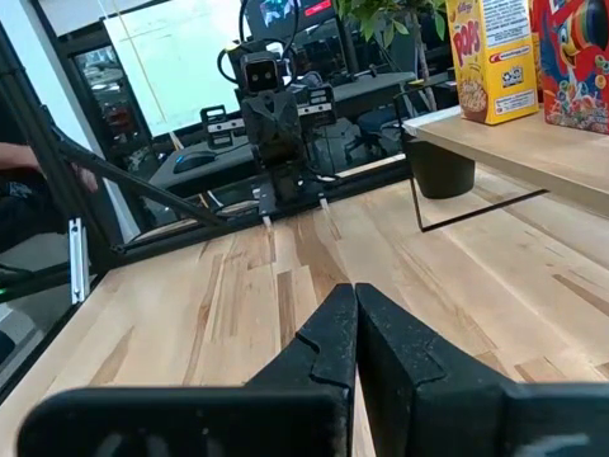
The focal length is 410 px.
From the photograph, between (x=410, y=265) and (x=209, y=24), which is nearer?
(x=410, y=265)

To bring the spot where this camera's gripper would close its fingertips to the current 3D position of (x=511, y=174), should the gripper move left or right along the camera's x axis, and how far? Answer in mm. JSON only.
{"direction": "right", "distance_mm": 126}

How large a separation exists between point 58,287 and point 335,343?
85.3 centimetres

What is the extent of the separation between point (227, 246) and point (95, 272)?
0.26 m

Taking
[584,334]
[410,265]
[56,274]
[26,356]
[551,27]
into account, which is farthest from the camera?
[56,274]

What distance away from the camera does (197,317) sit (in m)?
0.51

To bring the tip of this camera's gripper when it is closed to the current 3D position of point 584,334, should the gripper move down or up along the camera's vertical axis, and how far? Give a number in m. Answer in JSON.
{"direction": "down", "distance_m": 0.063}

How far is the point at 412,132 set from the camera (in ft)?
1.52

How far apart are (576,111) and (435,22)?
0.34 m

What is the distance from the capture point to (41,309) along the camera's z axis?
2.528 feet

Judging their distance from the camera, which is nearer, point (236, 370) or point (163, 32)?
point (236, 370)

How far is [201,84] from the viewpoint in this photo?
10.740ft

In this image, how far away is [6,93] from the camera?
2.141 feet

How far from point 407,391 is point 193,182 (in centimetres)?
109.9

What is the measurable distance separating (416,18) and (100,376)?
60.3cm

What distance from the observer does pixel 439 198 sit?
2.057ft

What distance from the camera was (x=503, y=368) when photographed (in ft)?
0.99

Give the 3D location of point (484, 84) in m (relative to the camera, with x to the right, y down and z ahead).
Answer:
(0.157, -0.126, 0.352)

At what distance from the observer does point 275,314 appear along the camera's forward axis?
1.525ft

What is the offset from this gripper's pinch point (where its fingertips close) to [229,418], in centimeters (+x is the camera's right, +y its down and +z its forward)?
(-2.1, -0.3, -7.4)

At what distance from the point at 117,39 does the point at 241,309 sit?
3434 millimetres

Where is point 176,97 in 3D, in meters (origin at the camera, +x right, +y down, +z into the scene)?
(-1.014, -1.048, 3.314)

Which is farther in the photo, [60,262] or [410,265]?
[60,262]

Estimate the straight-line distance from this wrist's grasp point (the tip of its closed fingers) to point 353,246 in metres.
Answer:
0.46

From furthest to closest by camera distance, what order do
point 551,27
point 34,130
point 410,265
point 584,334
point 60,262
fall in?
point 60,262 > point 34,130 > point 410,265 > point 584,334 > point 551,27

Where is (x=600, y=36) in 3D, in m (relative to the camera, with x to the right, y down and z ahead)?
(0.181, -0.118, 0.243)

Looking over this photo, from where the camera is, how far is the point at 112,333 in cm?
53.7
